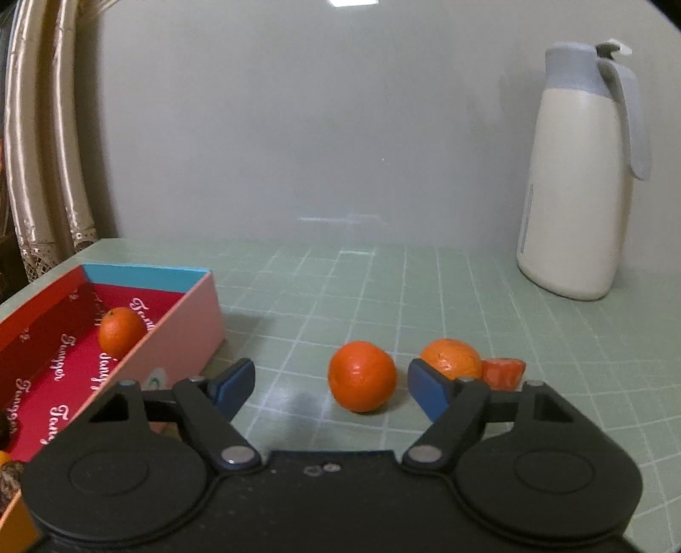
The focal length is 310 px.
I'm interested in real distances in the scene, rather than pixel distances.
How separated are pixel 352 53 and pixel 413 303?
1.051 ft

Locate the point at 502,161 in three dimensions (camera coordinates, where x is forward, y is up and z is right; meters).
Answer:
(0.337, 0.160, 0.213)

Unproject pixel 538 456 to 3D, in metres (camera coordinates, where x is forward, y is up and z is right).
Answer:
(0.048, -0.034, 0.042)

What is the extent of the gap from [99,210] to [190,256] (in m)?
0.368

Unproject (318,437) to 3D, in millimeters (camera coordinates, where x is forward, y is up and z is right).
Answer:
(158, -81, -8)

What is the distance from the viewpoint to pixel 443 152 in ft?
1.165

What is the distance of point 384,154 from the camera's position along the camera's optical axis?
1.237ft

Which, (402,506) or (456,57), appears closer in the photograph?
(402,506)

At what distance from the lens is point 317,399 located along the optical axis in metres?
0.184

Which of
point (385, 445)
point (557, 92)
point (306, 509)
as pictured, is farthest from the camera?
point (557, 92)

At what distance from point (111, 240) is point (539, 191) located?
66.7 centimetres

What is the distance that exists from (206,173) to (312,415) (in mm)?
424

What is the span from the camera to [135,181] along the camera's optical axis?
19.51 inches

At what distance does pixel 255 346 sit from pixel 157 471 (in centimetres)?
18.6

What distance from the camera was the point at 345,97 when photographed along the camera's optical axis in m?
0.354

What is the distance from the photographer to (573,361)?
0.188 meters

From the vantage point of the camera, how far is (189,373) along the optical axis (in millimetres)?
186

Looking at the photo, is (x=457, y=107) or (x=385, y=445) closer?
(x=385, y=445)

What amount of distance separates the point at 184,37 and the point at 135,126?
7.37 inches

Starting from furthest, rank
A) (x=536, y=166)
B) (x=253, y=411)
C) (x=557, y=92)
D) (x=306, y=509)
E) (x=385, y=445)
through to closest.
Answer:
(x=536, y=166) → (x=557, y=92) → (x=253, y=411) → (x=385, y=445) → (x=306, y=509)

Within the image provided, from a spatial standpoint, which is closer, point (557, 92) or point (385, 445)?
point (385, 445)

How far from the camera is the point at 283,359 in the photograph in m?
0.216

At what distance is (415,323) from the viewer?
24.8 centimetres
